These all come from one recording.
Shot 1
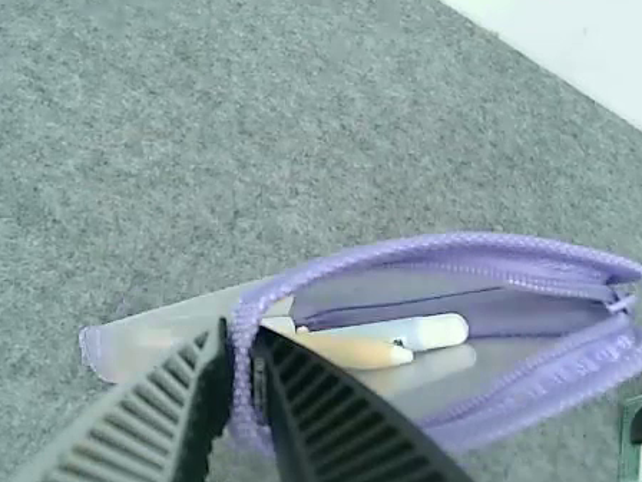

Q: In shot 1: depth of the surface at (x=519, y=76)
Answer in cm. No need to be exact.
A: Approximately 49 centimetres
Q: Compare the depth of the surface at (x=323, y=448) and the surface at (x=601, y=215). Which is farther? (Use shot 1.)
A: The surface at (x=601, y=215)
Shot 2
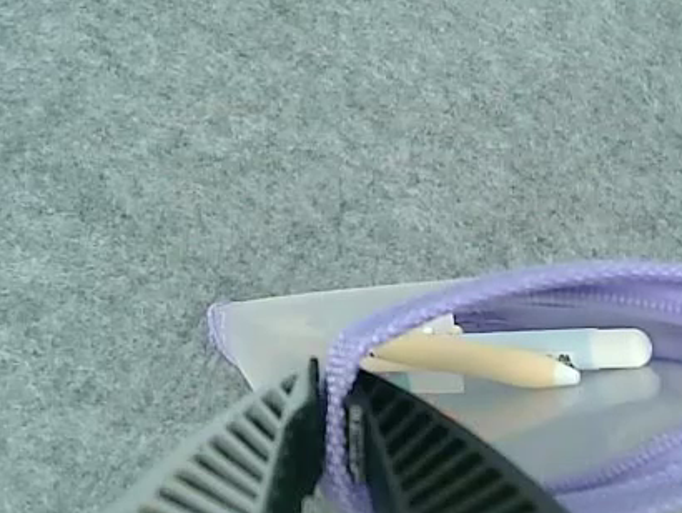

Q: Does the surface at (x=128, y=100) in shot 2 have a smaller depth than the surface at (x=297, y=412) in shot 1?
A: No
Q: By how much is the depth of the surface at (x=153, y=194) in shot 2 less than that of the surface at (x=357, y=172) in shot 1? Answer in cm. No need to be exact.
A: 7 centimetres
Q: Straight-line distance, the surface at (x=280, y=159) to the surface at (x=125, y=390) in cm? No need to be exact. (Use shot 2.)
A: Approximately 12 centimetres
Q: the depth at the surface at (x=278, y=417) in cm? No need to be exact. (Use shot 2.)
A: Approximately 12 centimetres
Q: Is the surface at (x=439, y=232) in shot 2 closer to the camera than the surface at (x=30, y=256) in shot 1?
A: No
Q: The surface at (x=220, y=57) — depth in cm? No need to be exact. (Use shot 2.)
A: Approximately 36 centimetres
